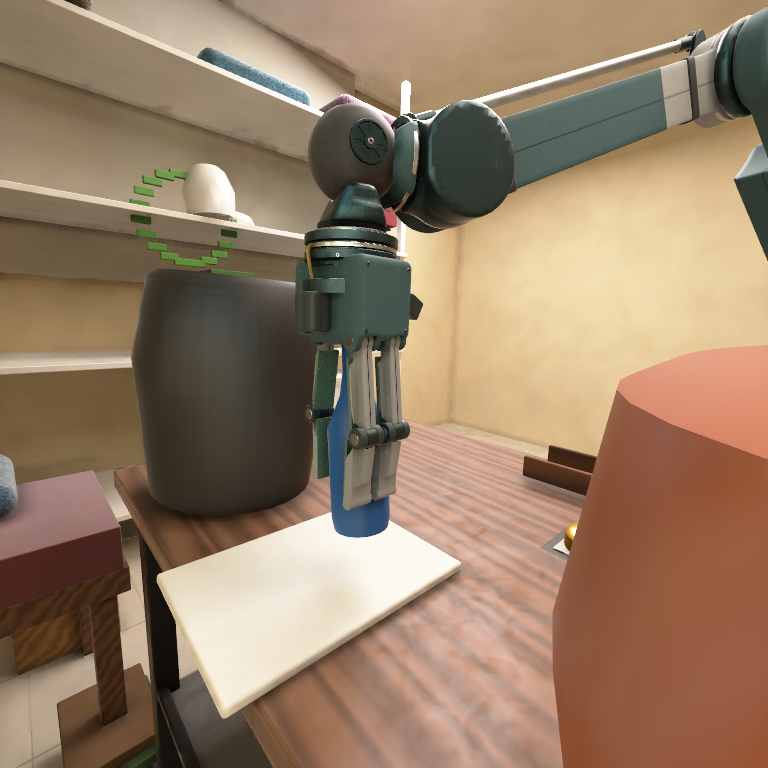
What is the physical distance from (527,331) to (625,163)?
1.36 meters

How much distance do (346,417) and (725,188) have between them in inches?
125.90

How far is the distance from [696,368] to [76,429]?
2579mm

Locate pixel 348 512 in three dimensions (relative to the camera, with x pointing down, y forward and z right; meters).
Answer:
(0.131, 0.407, -0.036)

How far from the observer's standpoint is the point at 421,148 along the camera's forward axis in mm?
359

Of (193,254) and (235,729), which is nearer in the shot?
(235,729)

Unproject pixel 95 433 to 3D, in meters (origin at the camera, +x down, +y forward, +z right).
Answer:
(0.263, 2.119, -1.533)

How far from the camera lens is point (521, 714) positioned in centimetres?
30.2

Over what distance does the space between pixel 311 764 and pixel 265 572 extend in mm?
200

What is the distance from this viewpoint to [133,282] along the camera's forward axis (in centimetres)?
214.0

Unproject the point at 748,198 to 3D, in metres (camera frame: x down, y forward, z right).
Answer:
(-0.316, 0.680, 0.622)

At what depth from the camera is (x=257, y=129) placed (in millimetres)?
2138

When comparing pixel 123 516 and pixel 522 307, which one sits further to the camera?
pixel 522 307

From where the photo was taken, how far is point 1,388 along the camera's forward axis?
1.85 metres

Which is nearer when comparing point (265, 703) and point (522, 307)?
point (265, 703)

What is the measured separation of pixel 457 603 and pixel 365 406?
0.24 meters

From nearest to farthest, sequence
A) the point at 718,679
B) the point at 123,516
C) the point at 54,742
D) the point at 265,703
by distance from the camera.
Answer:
the point at 718,679
the point at 265,703
the point at 54,742
the point at 123,516

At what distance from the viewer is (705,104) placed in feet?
1.88

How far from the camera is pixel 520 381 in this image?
356.8cm

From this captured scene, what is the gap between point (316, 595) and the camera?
407mm

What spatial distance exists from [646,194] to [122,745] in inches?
145.26

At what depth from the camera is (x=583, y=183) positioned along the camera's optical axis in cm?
303.5

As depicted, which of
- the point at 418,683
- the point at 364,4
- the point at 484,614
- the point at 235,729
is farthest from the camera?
the point at 364,4
